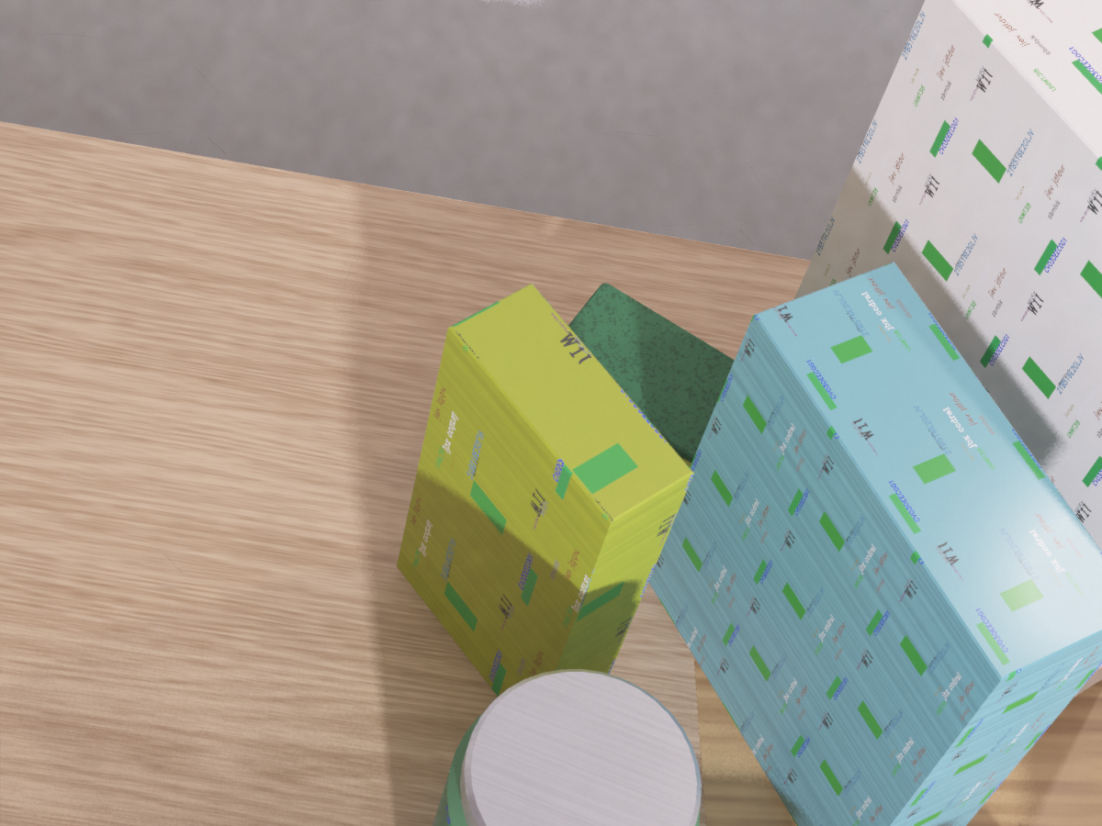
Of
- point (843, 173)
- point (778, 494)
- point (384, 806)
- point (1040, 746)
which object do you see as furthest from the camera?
point (843, 173)

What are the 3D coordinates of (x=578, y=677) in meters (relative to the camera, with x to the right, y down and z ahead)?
(0.009, 0.091, 0.759)

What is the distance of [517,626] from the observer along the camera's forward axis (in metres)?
0.865

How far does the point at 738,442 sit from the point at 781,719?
0.405 ft

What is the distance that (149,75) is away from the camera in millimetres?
1383

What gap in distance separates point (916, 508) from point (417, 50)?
0.669 meters

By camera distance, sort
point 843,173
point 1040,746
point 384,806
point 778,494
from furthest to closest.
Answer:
point 843,173 → point 1040,746 → point 384,806 → point 778,494

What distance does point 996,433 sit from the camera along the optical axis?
78.1 centimetres

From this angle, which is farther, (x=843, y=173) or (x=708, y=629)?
(x=843, y=173)

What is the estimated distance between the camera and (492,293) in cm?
102.6

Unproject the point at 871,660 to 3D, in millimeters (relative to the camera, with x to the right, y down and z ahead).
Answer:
(116, 90, 802)

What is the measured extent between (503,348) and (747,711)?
0.214 m

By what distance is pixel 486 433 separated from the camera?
0.806m

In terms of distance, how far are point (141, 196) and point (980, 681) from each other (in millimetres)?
477

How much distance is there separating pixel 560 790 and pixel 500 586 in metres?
0.140

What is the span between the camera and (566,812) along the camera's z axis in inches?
28.80

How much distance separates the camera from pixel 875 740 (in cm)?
82.0

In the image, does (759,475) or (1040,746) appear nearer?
(759,475)

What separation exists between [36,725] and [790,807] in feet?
1.003

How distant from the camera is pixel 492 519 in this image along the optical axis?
2.746 feet

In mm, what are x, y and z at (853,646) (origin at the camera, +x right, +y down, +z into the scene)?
(111, 86, 810)

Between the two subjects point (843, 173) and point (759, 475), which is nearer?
point (759, 475)

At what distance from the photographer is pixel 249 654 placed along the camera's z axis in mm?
908
